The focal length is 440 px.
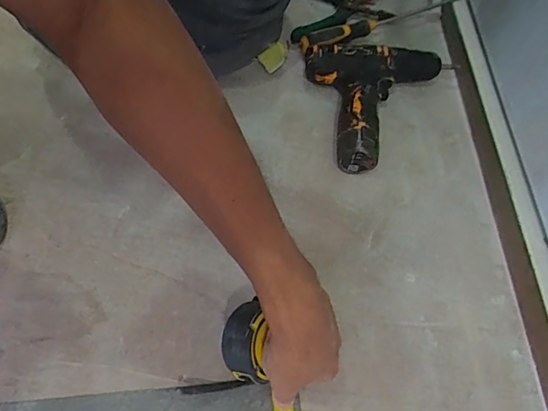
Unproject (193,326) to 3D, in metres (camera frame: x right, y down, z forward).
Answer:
(-0.082, 0.123, 0.452)

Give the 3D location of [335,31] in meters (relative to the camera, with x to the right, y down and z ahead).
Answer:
(0.087, -0.248, 0.632)

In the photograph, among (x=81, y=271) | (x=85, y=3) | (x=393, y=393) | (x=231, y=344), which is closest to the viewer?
(x=85, y=3)

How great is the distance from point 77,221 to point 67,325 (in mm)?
117

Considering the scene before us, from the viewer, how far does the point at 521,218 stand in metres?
0.479

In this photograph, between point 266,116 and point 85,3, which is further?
point 266,116

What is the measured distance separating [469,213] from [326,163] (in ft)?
0.579

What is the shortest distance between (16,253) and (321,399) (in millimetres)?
352

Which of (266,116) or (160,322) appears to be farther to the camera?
(266,116)

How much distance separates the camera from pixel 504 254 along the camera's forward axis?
0.495 m

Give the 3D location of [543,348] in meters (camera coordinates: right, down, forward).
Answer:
(0.268, 0.142, 0.442)

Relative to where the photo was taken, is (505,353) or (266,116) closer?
(505,353)

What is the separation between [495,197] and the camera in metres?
0.516

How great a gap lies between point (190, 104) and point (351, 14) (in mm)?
472

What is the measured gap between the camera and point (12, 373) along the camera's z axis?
419mm

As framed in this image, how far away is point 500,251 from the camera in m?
0.499

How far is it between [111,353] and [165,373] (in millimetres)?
58

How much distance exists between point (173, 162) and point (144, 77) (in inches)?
2.21

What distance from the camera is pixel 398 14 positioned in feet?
2.220

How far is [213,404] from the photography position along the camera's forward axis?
412 millimetres

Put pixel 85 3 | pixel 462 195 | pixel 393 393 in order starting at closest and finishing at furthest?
pixel 85 3 < pixel 393 393 < pixel 462 195

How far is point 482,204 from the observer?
0.521m

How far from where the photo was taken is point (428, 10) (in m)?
0.669
